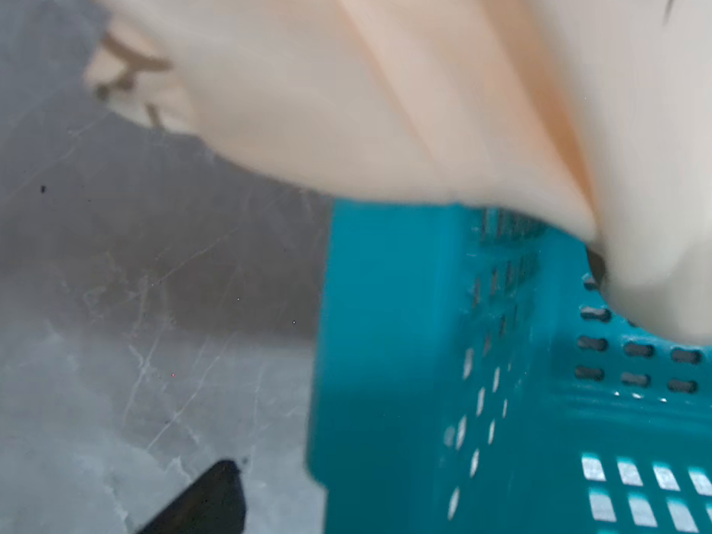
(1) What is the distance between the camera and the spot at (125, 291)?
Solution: 19.7 centimeters
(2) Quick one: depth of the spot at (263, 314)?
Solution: 18.5 centimeters
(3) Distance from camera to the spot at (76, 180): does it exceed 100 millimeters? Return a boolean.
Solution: true
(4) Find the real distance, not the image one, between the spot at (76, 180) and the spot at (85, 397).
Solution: 6.7 centimeters
